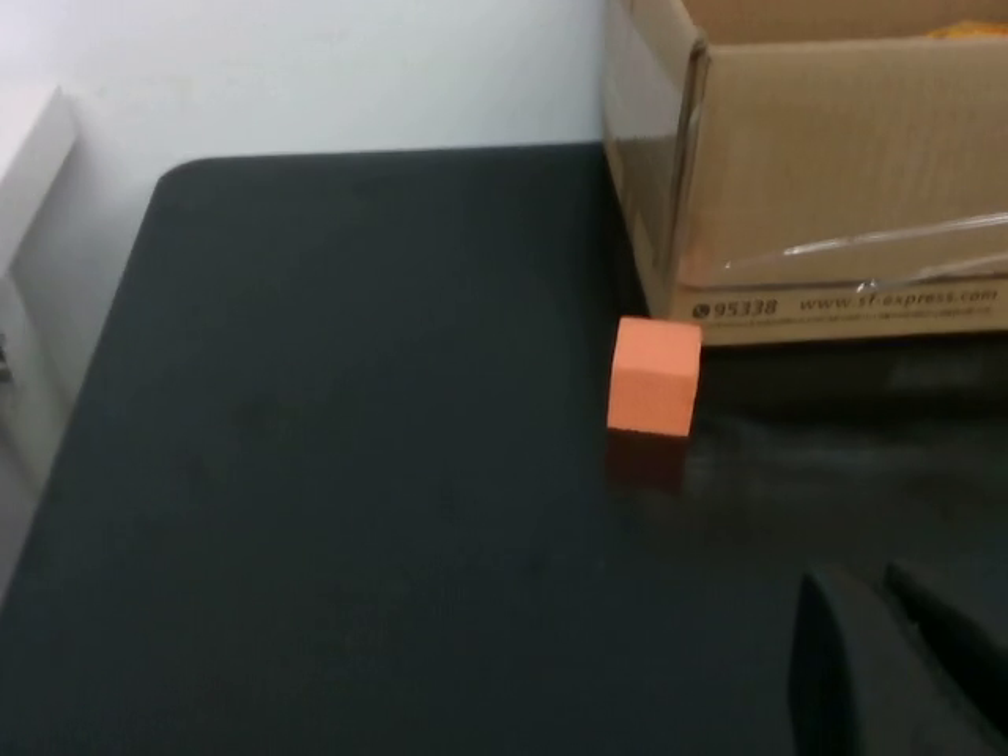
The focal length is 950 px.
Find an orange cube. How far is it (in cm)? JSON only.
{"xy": [655, 361], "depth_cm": 41.4}
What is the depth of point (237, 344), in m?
0.484
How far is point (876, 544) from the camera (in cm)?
38.3
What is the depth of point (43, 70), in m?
0.587
